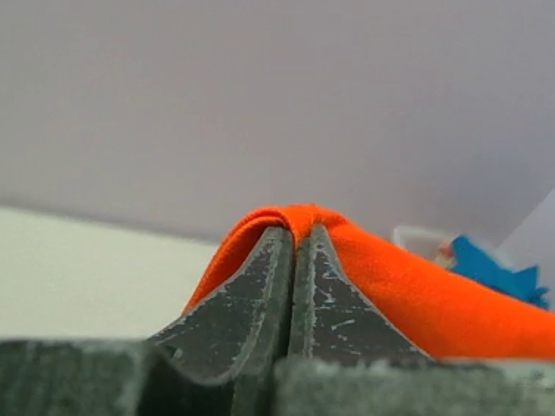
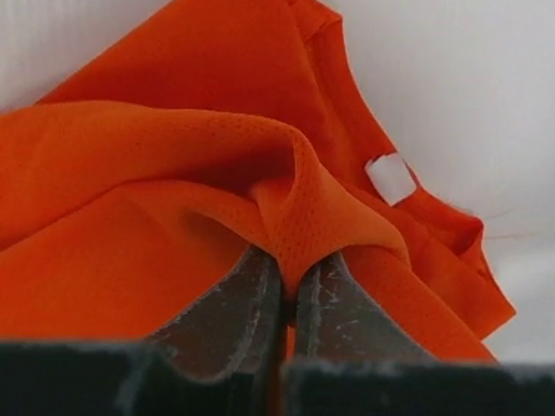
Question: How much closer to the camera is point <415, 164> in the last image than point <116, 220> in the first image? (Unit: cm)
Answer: 61.6

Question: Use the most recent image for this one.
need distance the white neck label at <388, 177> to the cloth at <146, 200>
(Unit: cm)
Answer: 14.6

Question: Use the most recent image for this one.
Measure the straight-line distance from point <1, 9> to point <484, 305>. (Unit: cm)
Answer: 26.7

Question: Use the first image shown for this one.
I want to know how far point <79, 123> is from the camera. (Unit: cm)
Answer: 79.2

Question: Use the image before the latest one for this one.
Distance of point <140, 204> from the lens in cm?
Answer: 90.9

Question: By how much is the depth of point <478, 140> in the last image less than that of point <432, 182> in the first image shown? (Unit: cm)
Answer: 69.3

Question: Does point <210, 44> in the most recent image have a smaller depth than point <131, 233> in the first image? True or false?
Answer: true

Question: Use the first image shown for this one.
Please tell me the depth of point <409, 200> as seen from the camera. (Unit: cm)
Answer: 102.8

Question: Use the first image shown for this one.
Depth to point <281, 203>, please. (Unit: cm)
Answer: 96.7

